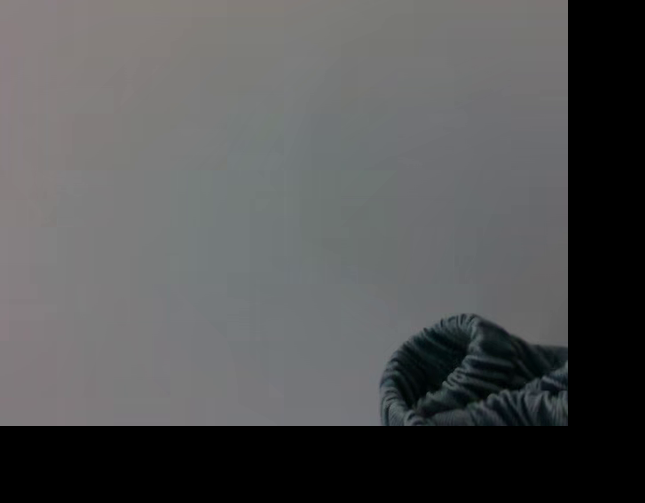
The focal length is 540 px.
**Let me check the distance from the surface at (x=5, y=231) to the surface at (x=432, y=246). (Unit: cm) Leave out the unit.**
28.4

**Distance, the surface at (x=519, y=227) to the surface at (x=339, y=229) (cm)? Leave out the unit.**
9.8

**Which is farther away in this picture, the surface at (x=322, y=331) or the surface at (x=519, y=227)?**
surface at (x=322, y=331)

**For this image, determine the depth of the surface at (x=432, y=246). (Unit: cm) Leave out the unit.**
31.3

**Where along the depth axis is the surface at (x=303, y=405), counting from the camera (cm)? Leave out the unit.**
40.9

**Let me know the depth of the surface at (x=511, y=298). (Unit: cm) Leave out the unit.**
32.4

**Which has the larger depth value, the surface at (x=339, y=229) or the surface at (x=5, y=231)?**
surface at (x=5, y=231)

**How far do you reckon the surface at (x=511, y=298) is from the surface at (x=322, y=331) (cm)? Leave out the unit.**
12.4

